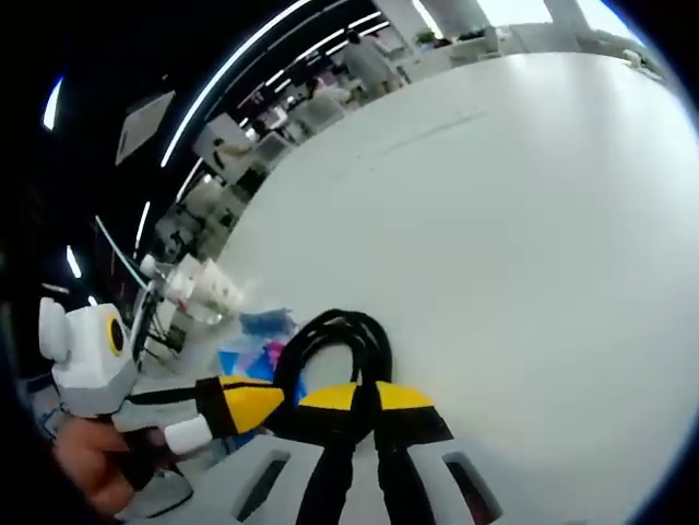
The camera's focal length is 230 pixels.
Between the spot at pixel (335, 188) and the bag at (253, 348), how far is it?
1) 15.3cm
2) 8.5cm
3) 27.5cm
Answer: 3)
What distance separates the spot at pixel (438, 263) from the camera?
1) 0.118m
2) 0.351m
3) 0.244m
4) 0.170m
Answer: 4)
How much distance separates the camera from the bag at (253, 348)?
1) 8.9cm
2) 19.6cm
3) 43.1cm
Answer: 2)
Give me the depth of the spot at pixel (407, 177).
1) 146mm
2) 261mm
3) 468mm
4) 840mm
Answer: 2)
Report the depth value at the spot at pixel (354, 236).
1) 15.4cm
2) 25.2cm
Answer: 2)
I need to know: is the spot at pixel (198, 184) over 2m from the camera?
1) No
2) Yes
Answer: 2)
